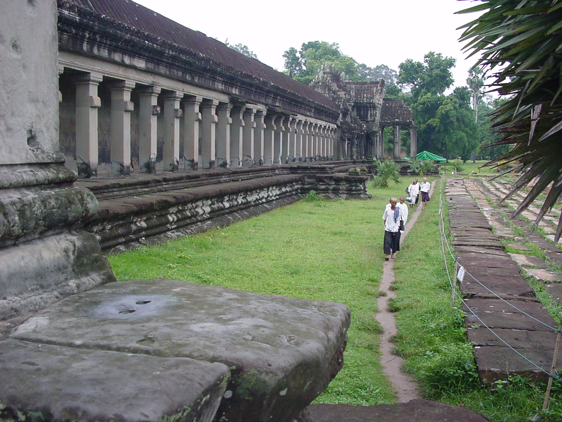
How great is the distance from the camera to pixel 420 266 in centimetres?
790

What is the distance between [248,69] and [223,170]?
18.1 feet

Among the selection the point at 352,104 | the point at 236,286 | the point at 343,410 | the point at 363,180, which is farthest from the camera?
the point at 352,104

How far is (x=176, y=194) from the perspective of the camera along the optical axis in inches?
358

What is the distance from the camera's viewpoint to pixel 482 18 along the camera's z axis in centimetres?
383

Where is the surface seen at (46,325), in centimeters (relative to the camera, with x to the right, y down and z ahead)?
(-76, 37, 171)

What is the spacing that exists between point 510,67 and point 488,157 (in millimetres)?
79186

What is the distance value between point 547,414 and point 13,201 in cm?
315

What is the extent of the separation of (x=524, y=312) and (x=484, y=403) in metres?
1.13

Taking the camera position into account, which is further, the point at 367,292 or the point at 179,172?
the point at 179,172

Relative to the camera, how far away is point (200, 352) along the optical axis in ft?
4.92

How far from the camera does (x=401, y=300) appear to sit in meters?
6.12

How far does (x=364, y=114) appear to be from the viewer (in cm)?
3856

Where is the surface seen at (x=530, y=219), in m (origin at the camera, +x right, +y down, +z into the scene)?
(6.60, 0.22, 13.90)

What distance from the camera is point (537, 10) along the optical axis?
3.29 m

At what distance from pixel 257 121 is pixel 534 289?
13234 millimetres

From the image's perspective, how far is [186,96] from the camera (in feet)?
42.9

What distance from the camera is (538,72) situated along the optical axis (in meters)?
3.45

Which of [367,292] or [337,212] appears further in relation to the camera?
[337,212]

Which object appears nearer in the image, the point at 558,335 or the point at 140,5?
the point at 558,335

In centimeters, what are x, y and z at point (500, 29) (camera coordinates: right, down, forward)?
(152, -126, 364)

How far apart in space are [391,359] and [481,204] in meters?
15.2

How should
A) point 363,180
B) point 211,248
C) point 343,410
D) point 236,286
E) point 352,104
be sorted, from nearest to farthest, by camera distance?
1. point 343,410
2. point 236,286
3. point 211,248
4. point 363,180
5. point 352,104
